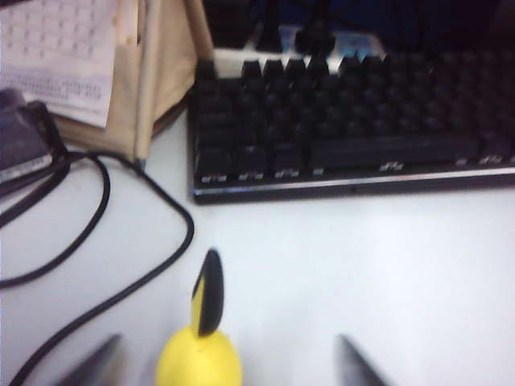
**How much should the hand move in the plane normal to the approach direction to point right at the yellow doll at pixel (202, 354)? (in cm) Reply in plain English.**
Aligning the claw with the yellow doll at pixel (202, 354) in the gripper's frame takes 1.1 cm left and 2.4 cm down.

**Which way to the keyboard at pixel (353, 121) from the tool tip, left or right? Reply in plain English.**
Measured against the claw, the keyboard at pixel (353, 121) lies right.

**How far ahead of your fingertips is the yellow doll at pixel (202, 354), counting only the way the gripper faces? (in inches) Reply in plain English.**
The approach-axis offset between the TCP and the yellow doll at pixel (202, 354) is 0.6 in.

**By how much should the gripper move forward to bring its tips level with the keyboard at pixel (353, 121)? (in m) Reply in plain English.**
Ignoring sideways offset, the keyboard at pixel (353, 121) is ahead of the fingertips along the tool axis by 0.183 m.

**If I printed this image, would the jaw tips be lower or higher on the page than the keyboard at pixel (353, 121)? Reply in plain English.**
The jaw tips are lower in the image.

